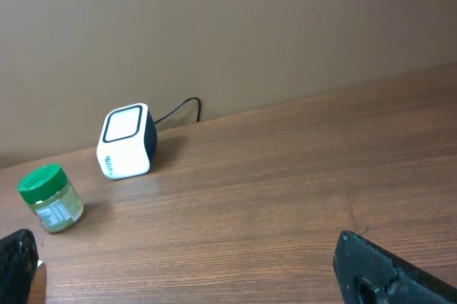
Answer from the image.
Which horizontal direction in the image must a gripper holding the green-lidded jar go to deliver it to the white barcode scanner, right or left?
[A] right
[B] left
A
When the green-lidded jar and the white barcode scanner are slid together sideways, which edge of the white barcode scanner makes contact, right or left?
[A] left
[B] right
A
